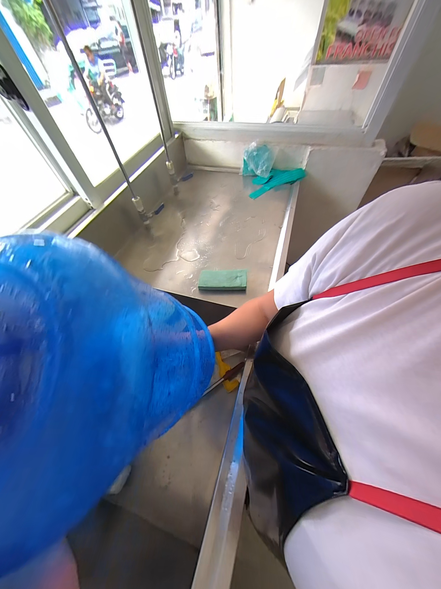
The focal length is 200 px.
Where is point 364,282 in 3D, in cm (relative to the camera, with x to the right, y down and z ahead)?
(13.1, -1.1, 17.9)

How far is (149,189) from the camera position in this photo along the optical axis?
868 mm

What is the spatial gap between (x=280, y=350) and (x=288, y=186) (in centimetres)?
88.8

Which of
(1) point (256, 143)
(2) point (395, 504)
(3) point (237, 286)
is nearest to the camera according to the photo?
(2) point (395, 504)

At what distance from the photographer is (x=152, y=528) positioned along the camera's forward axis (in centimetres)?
56.0

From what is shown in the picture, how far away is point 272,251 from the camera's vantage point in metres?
0.672

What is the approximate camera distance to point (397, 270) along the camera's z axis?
160 mm

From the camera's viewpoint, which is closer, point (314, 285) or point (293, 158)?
point (314, 285)

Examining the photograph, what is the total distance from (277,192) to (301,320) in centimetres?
83.7

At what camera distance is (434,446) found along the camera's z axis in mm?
114

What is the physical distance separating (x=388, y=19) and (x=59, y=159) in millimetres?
1649

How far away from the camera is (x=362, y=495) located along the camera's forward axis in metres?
0.132

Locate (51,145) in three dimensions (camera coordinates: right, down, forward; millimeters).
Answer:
(-442, -389, 511)

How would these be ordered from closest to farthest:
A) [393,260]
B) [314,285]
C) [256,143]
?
[393,260], [314,285], [256,143]

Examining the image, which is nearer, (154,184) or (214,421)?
(214,421)

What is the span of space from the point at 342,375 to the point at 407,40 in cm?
104.2

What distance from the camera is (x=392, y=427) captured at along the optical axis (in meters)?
0.131

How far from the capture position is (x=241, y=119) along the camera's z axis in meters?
2.212

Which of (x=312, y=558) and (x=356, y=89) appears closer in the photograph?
(x=312, y=558)

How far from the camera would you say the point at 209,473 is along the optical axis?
26.07 inches

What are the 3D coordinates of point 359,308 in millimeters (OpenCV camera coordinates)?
(120, 12, 169)

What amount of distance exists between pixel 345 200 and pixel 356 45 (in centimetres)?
90.1

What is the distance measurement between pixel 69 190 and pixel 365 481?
895 millimetres
